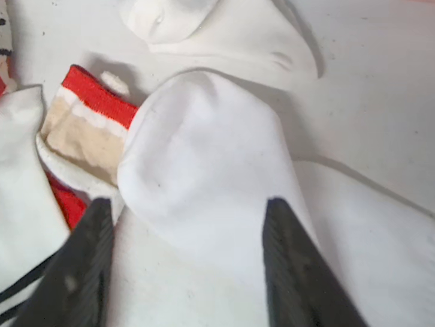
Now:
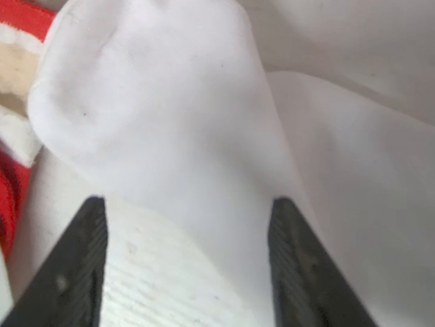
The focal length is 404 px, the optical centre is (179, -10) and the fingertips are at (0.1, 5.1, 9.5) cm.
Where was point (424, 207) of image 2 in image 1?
[404, 269]
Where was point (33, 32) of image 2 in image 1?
[119, 120]
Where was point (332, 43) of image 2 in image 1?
[339, 142]
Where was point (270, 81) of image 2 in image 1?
[295, 168]
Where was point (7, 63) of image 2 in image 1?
[96, 143]
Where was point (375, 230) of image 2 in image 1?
[371, 285]
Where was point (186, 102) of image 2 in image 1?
[234, 180]
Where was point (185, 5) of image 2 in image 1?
[233, 107]
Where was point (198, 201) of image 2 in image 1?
[242, 259]
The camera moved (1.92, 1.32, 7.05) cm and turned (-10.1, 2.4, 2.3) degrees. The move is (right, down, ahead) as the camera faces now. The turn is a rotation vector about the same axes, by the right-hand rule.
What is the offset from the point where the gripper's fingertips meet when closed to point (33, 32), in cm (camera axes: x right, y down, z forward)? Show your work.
Same point in image 1: (119, 120)
Lens distortion: small
With the camera's turn undone = (119, 120) rotated by (10.1, -2.4, -2.3) degrees = (108, 48)
Parallax in x = 108 - 33 = 75 px
Pixels from centre = 108 - 179 = -71 px
Depth = (focal length * move right - pixels from centre * move ahead) / parallax = (404 * 1.92 - (-71) * 7.05) / 75 = (775.68 - (-500.55)) / 75 = 1276.23 / 75 = 17.0 cm
Right of the camera ≈ -6.2 cm
Down from the camera ≈ 1.6 cm
Offset = (right, down, depth) - fingertips = (-6.2, 1.6, 17.0) - (0.1, 5.1, 9.5) = (-6.3, -3.5, 7.5) cm
Would the fingertips close on that exact spot? no
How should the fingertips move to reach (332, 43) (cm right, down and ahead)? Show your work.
Same point in image 1: (339, 142)
Lens distortion: small, but non-square pixels can throw off triangulation
Depth ≈ 14.3 cm
Right of the camera ≈ 5.4 cm
Down from the camera ≈ 1.7 cm
Offset = (right, down, depth) - fingertips = (5.4, 1.7, 14.3) - (0.1, 5.1, 9.5) = (5.3, -3.4, 4.8) cm
Would the fingertips close on that exact spot? no
